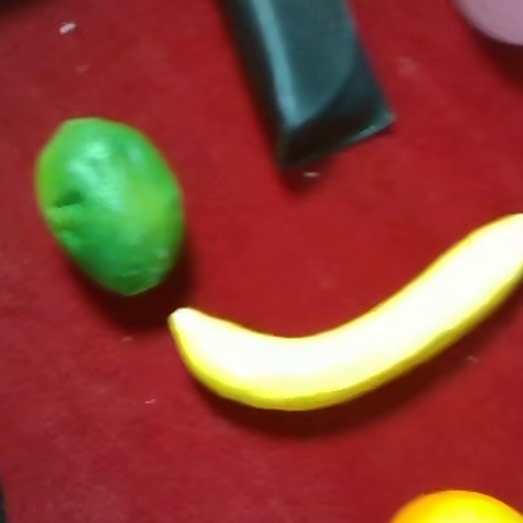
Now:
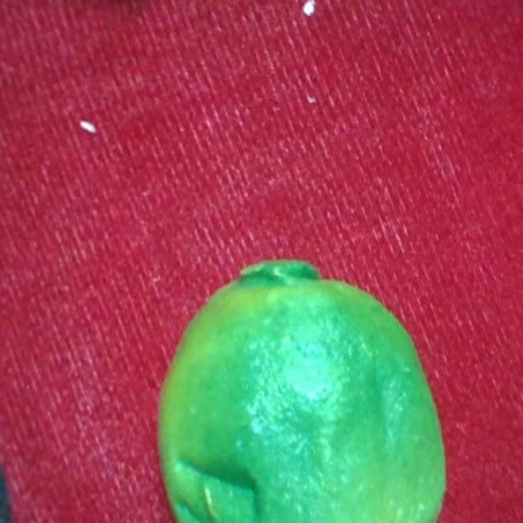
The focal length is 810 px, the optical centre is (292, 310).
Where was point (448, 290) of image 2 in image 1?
[180, 138]
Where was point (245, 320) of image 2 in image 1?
[59, 136]
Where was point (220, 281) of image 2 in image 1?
hidden
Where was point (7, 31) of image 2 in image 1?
out of view
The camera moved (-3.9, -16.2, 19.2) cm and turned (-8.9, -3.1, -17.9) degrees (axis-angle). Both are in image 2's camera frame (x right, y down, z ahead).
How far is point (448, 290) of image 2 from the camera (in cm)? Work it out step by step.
Match in image 1: (180, 138)
Lens distortion: small
Without the rotation = (180, 138) rotated by (8.9, 3.1, 17.9) degrees = (300, -17)
Disparity in y = -17 - 290 = -307 px
Pixels from centre = -17 - 310 = -327 px
Depth = (focal length * move down - pixels from centre * move ahead) / disparity = (810 * (-16.2) - (-327) * 19.2) / (-307) = (-13122 - (-6278.4)) / (-307) = -6843.6 / (-307) = 22.3 cm
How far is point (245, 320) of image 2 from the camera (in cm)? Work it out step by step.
Match in image 1: (59, 136)
Lens distortion: small
Without the rotation = (59, 136) rotated by (8.9, 3.1, 17.9) degrees = (181, -57)
Disparity in y = -57 - 320 = -377 px
Pixels from centre = -57 - 310 = -367 px
Depth = (focal length * move down - pixels from centre * move ahead) / disparity = (810 * (-16.2) - (-367) * 19.2) / (-377) = (-13122 - (-7046.4)) / (-377) = -6075.6 / (-377) = 16.1 cm
